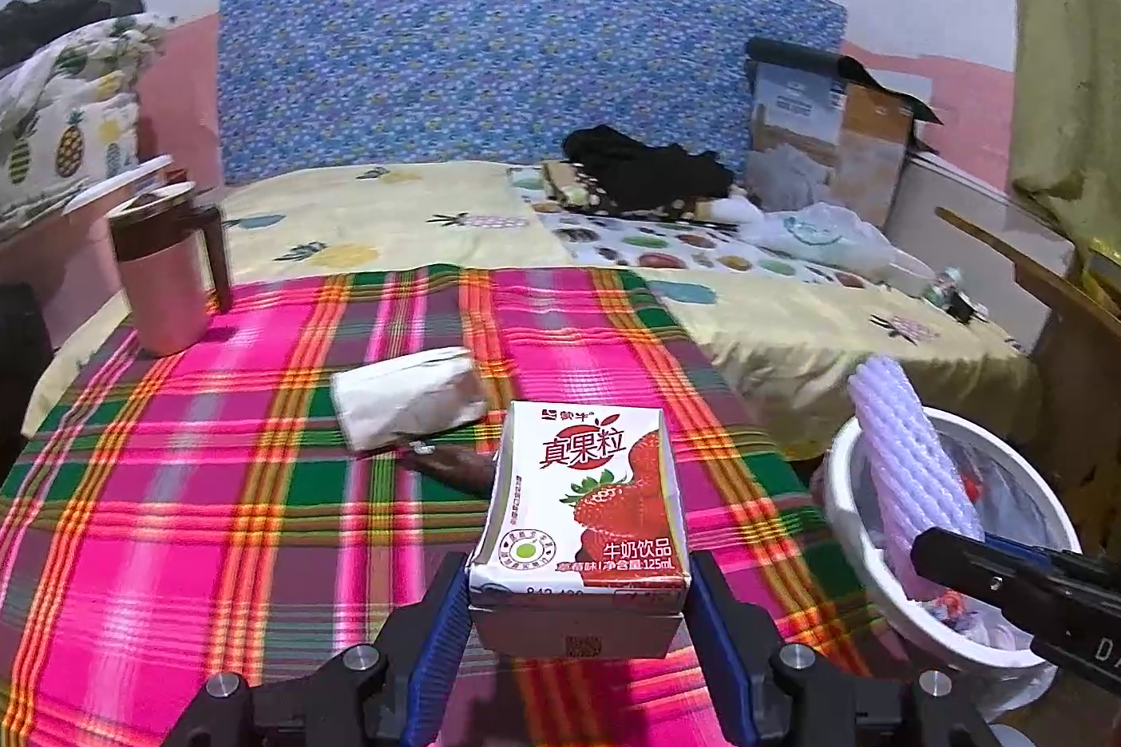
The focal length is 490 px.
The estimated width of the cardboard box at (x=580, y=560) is 4.9 centimeters.
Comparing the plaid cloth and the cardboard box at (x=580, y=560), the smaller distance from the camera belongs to the cardboard box.
